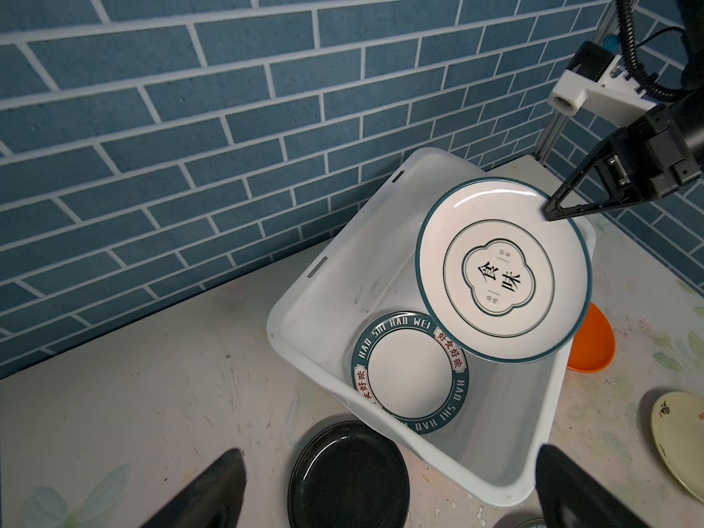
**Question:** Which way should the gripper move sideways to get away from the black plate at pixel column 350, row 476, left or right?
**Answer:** Right

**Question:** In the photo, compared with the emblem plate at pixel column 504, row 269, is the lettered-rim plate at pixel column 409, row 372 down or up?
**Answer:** Down

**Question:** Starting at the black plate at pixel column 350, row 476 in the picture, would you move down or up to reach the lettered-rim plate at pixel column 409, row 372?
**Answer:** Up

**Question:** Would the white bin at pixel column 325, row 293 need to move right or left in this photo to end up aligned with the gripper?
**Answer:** Right

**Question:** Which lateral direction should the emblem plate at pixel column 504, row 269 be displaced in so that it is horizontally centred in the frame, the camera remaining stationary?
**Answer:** Left

